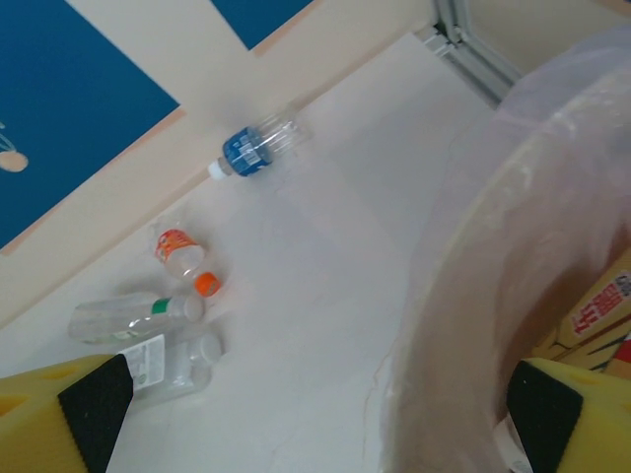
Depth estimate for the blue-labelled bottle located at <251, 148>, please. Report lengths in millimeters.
I'd estimate 556 millimeters.
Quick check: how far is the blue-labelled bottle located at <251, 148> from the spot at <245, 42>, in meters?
I get 0.139 meters.
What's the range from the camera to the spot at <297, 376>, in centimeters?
Maybe 44.2 centimeters.
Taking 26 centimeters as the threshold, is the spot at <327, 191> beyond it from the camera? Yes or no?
Yes
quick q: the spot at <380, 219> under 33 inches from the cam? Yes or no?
Yes
